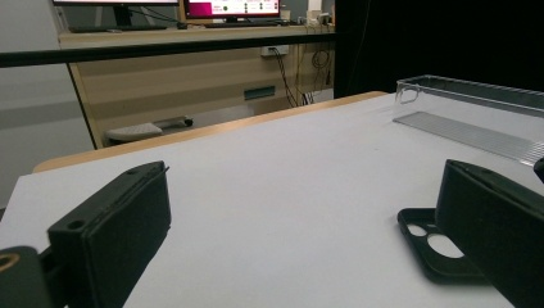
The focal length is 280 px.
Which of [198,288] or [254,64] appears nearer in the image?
[198,288]

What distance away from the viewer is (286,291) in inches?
7.92

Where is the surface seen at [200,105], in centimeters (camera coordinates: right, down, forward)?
(-39.9, -26.8, 154.5)

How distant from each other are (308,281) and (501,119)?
357 millimetres

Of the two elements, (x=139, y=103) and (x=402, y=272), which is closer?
(x=402, y=272)

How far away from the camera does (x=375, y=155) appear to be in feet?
1.292

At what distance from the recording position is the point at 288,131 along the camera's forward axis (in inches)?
19.07

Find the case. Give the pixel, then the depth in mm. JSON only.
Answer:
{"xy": [452, 268], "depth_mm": 212}

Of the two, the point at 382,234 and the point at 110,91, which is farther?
the point at 110,91

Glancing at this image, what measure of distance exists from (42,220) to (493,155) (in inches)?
21.78

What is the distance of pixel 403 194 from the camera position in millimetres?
307

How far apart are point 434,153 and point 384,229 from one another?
0.199 m

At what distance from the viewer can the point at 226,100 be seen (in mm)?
1609

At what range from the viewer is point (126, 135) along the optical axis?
6.093 ft

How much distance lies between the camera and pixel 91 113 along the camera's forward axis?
128.7cm

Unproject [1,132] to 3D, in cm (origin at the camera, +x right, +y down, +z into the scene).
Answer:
(-108.9, -8.6, 111.3)

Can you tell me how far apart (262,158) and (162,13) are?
190.4 centimetres

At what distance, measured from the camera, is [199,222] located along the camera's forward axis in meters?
0.272
